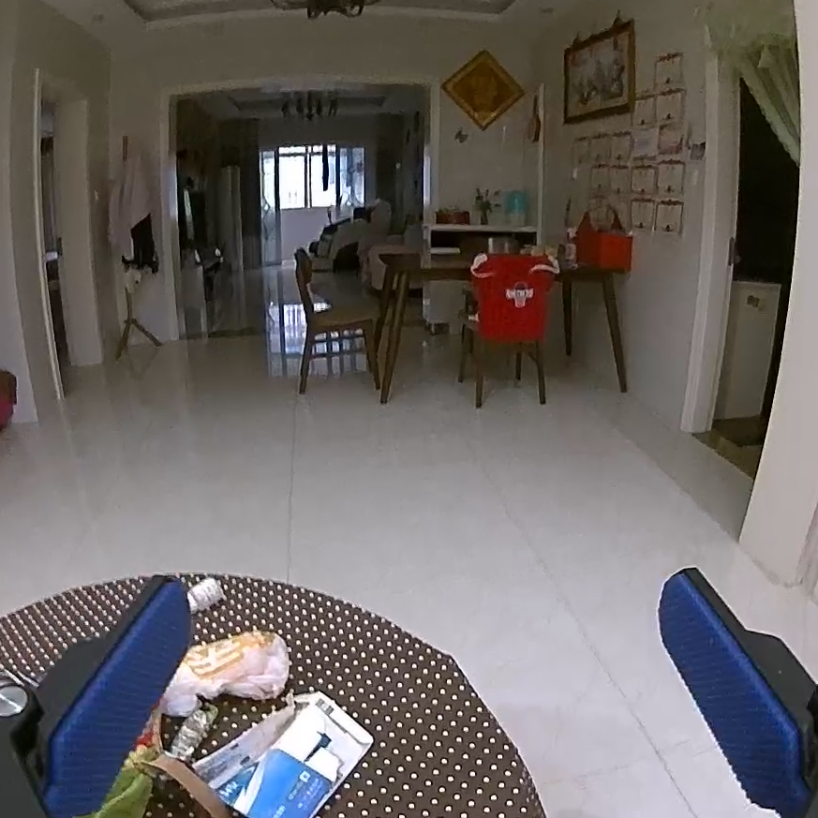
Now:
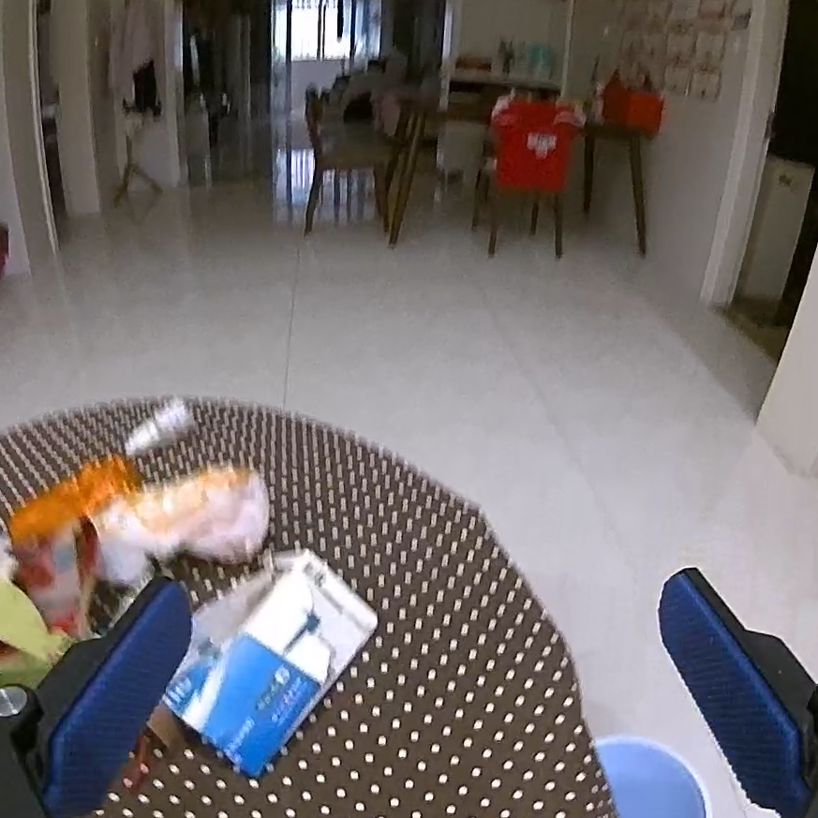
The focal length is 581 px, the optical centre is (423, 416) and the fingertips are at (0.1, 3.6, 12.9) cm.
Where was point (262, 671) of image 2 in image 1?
[290, 773]
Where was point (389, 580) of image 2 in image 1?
[380, 712]
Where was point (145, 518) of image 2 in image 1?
[195, 668]
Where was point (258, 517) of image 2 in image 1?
[280, 668]
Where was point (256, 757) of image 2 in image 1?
out of view
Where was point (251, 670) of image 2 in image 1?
[282, 773]
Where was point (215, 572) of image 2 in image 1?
[250, 709]
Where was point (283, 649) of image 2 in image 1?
[304, 759]
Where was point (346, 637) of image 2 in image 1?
[350, 751]
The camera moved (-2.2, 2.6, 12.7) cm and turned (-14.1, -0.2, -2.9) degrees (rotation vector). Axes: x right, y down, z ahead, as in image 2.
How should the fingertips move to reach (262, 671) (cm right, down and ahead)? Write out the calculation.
In image 1: (290, 773)
Lens distortion: too large to triangulate
Depth by eye ≈ 26.1 cm
Right of the camera ≈ -8.0 cm
Down from the camera ≈ 12.7 cm
From the fingertips = (right, down, depth) - fingertips = (-8.0, 12.7, 26.1) - (0.1, 3.6, 12.9) = (-8.1, 9.1, 13.2) cm
Would closing now pinch that exact spot? no
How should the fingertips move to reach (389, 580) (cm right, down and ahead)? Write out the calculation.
In image 1: (380, 712)
Lens distortion: too large to triangulate
Depth by eye ≈ 35.9 cm
Right of the camera ≈ -2.2 cm
Down from the camera ≈ 10.4 cm
From the fingertips = (right, down, depth) - fingertips = (-2.2, 10.4, 35.9) - (0.1, 3.6, 12.9) = (-2.3, 6.8, 23.0) cm
Would closing now pinch that exact spot? no
